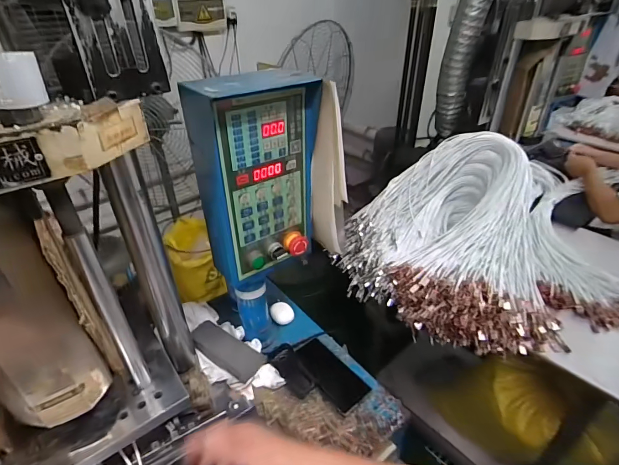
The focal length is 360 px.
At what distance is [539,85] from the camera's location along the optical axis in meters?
1.197

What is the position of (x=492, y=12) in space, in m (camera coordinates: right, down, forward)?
(0.599, -0.719, 1.193)

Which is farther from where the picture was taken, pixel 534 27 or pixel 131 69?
pixel 534 27

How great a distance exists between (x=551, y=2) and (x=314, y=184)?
3.440 ft

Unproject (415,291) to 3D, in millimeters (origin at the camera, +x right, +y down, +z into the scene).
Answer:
(243, 136, 837)

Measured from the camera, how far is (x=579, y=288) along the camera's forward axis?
0.882 m

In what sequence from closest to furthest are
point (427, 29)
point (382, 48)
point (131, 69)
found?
point (131, 69), point (427, 29), point (382, 48)

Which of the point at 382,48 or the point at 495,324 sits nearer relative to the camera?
the point at 495,324

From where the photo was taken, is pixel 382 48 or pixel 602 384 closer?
pixel 602 384

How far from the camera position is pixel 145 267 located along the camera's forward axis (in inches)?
21.38

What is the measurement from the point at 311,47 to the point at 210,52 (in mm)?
724

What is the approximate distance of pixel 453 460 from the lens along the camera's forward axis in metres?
1.279

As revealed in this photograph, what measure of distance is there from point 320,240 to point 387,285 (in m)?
0.322

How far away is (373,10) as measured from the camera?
2.200m

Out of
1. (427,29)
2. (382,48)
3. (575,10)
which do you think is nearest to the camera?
(575,10)

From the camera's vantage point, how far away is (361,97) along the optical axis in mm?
2509

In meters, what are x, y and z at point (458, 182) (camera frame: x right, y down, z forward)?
(0.419, -0.142, 1.026)

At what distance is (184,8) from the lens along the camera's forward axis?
1775 millimetres

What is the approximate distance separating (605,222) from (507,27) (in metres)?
0.687

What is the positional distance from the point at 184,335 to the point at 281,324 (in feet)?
0.693

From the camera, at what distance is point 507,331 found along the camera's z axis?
2.496ft

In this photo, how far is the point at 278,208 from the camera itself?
0.609 metres

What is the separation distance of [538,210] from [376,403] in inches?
31.55
